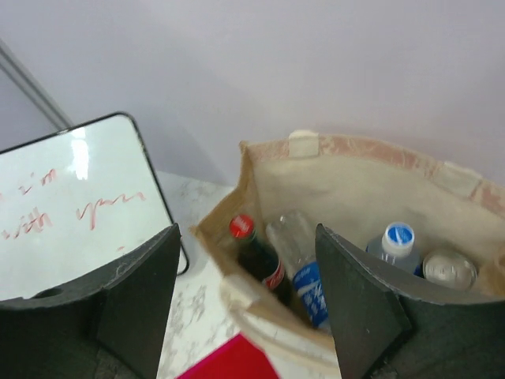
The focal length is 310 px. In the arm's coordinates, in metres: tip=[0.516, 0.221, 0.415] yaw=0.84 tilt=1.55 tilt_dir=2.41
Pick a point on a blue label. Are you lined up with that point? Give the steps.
Blue label: pixel (304, 272)
Going straight down, the gripper lands at: (286, 328)
Gap right in the image ≈ 0.020 m
Gap up in the image ≈ 0.096 m
Image right, in the arm's axes = (cos(yaw), sin(yaw)) = (cos(0.84), sin(0.84)) = (0.667, 0.745)
Image up, in the arm's axes = (-sin(yaw), cos(yaw)) = (-0.745, 0.667)
Move = gap right × image right + gap up × image up = 0.020 × (0.667, 0.745) + 0.096 × (-0.745, 0.667) = (-0.058, 0.079) m
Target = tip + move = (0.516, 0.221) + (-0.058, 0.079) = (0.458, 0.300) m
Distance to move = √((-0.058)² + 0.079²) = 0.098 m
Lined up (within 0.02 m)? 0.098 ≥ 0.02, so no
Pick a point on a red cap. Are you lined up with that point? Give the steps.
Red cap: pixel (241, 226)
Going straight down, the gripper lands at: (286, 328)
Gap right in the image ≈ -0.038 m
Gap up in the image ≈ 0.103 m
Image right, in the arm's axes = (cos(yaw), sin(yaw)) = (cos(0.84), sin(0.84)) = (0.667, 0.745)
Image up, in the arm's axes = (-sin(yaw), cos(yaw)) = (-0.745, 0.667)
Move = gap right × image right + gap up × image up = -0.038 × (0.667, 0.745) + 0.103 × (-0.745, 0.667) = (-0.102, 0.040) m
Target = tip + move = (0.516, 0.221) + (-0.102, 0.040) = (0.414, 0.261) m
Distance to move = √((-0.102)² + 0.040²) = 0.110 m
Lined up (within 0.02 m)? 0.110 ≥ 0.02, so no
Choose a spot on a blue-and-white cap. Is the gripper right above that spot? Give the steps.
Blue-and-white cap: pixel (399, 237)
Going straight down, the gripper lands at: (286, 328)
Gap right in the image ≈ 0.126 m
Gap up in the image ≈ 0.089 m
Image right, in the arm's axes = (cos(yaw), sin(yaw)) = (cos(0.84), sin(0.84)) = (0.667, 0.745)
Image up, in the arm's axes = (-sin(yaw), cos(yaw)) = (-0.745, 0.667)
Move = gap right × image right + gap up × image up = 0.126 × (0.667, 0.745) + 0.089 × (-0.745, 0.667) = (0.018, 0.153) m
Target = tip + move = (0.516, 0.221) + (0.018, 0.153) = (0.534, 0.374) m
Distance to move = √(0.018² + 0.153²) = 0.154 m
Lined up (within 0.02 m)? 0.154 ≥ 0.02, so no
